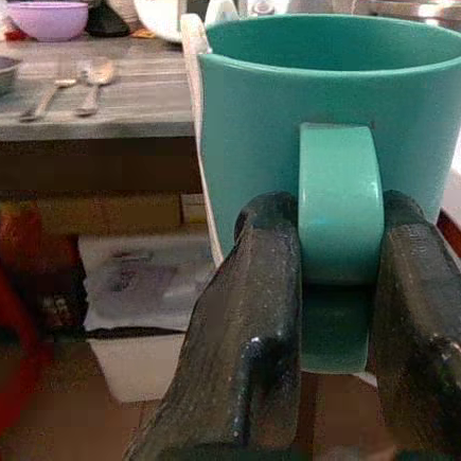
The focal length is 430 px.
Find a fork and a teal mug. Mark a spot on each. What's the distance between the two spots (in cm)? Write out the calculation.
Fork: at (66, 76), depth ≈ 54.5 cm
Teal mug: at (332, 110), depth ≈ 8.9 cm
Difference in the image plane ≈ 32.2 cm
Depth difference = 54.5 − 8.9 = 45.6 cm
Distance = √(difference in the image plane² + depth difference²) = √(32.2² + 45.6²) = 55.8 cm
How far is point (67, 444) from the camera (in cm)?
86.2
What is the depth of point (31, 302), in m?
1.071
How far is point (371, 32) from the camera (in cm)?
15.8
